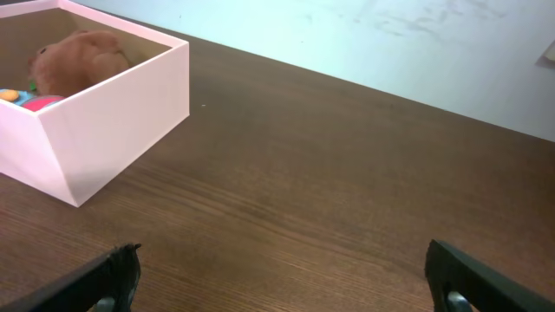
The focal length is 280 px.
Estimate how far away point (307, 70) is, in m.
0.594
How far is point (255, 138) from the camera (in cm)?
38.8
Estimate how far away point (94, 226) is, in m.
0.248
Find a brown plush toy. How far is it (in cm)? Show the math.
Position in the image: (78, 61)
Endpoints: (33, 82), (118, 42)
Span in pixels = √((118 − 33)² + (82 − 42)²) = 94 px
True span ≈ 10.2 cm
Depth = focal length × true span ÷ span in pixels = 280 × 10.2 ÷ 94 = 30.4 cm
